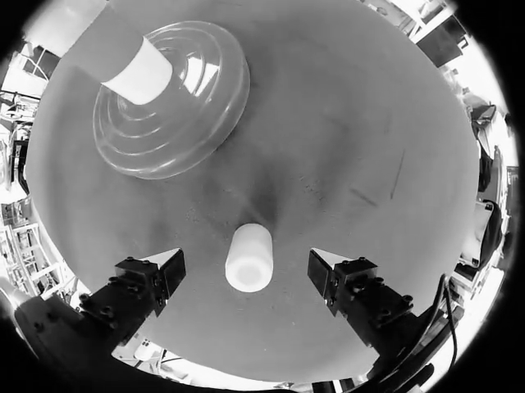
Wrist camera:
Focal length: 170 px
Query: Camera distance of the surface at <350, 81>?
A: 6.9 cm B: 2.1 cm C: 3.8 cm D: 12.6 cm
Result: D
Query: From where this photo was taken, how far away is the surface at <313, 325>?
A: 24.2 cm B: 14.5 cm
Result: B
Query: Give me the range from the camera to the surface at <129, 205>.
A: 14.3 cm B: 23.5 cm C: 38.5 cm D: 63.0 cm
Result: A
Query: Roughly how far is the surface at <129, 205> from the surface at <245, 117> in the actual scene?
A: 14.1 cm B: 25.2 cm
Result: A
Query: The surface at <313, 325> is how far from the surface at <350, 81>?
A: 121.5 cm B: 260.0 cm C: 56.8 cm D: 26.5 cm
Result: D
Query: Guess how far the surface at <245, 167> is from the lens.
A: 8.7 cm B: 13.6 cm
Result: B
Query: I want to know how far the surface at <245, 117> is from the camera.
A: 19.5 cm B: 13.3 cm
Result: B
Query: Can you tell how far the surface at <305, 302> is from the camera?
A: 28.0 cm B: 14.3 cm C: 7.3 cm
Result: B
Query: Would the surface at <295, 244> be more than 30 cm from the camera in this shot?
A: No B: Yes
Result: A
